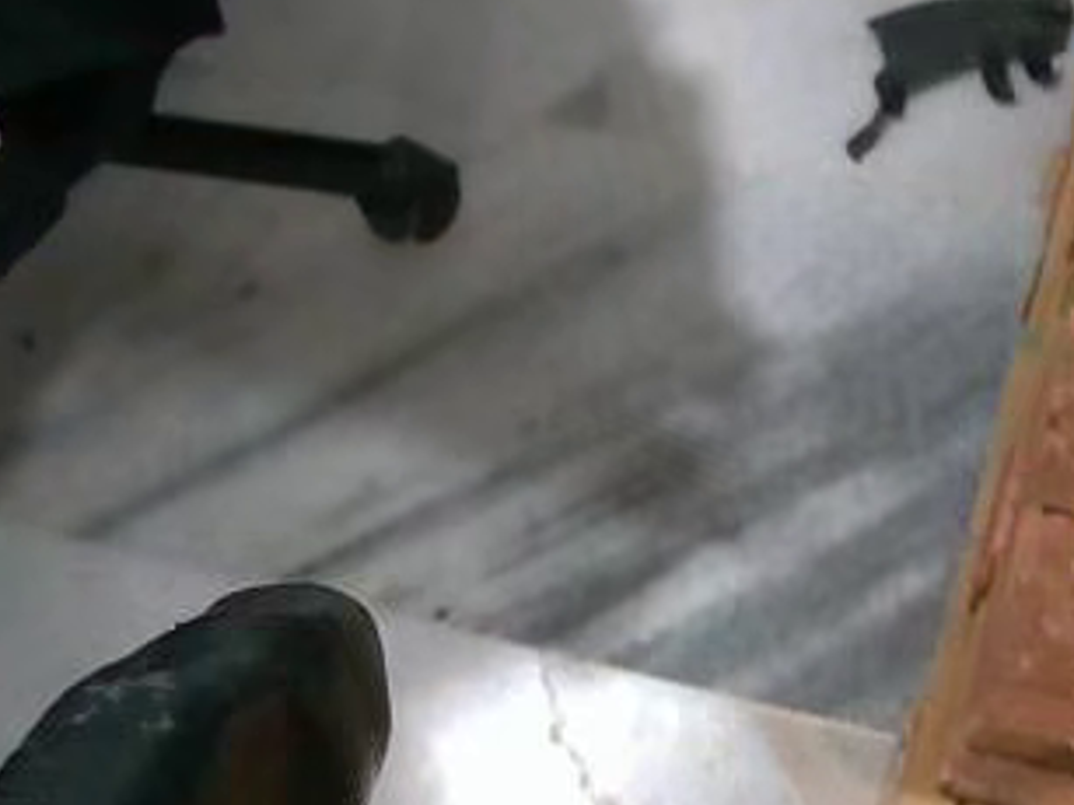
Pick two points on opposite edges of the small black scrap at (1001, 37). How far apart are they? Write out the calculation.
Physical span ≈ 12.4 cm
Opposite edges: (875, 86), (1071, 11)
Apparent span = √((1071 - 875)² + (86 - 11)²) = 210 px
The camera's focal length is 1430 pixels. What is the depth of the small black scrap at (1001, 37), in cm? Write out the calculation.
Depth = focal length × physical span / apparent span = 1430 × 12.4 / 210 = 84.4 cm
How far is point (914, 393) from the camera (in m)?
0.78
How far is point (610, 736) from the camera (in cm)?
73.7
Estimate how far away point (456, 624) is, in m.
0.76
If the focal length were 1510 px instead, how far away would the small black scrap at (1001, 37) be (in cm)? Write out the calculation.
Depth = focal length × physical span / apparent span = 1510 × 12.4 / 210 = 89.2 cm
